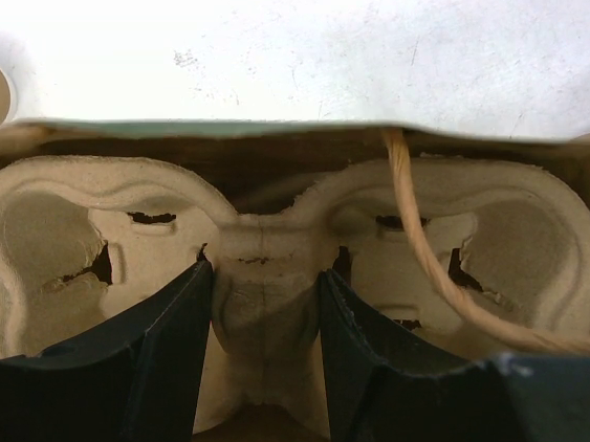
[INFO] the pulp cup carrier at (50,244) depth estimate (millimetres): 142
[INFO] closest between the surface at (466,160) and the surface at (201,420): surface at (466,160)
[INFO] the surface at (270,369) observed depth (millimetres): 141
[INFO] estimated depth of the surface at (78,339) (millimetres): 79
